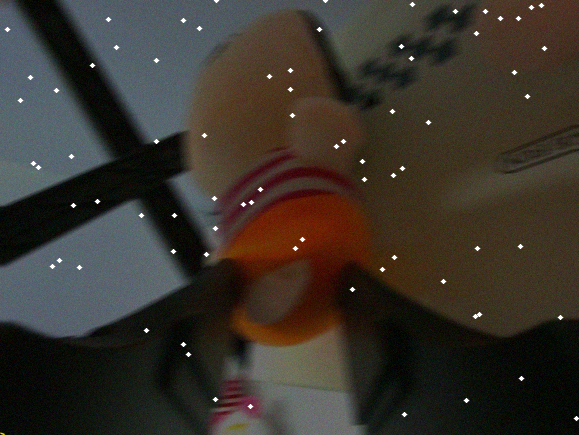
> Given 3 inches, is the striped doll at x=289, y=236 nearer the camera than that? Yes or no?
No
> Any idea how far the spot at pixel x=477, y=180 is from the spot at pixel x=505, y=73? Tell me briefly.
About 1.9 inches, straight-line.
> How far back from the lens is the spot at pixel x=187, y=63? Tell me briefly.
17.7 inches from the camera.
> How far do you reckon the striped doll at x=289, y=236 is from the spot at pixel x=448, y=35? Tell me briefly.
Estimated: 5.5 inches.
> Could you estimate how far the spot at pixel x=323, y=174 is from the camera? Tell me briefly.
5.5 inches or so.
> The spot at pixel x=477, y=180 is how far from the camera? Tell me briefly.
Somewhere near 5.7 inches.
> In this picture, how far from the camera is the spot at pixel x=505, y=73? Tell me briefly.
About 5.9 inches from the camera.
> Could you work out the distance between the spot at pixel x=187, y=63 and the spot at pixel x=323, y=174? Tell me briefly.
Approximately 15.2 inches.
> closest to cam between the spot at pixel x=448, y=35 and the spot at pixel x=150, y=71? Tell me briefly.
The closer one is the spot at pixel x=448, y=35.
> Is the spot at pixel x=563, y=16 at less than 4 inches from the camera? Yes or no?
Yes
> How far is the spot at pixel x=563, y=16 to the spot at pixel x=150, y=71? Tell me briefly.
roughly 19.1 inches
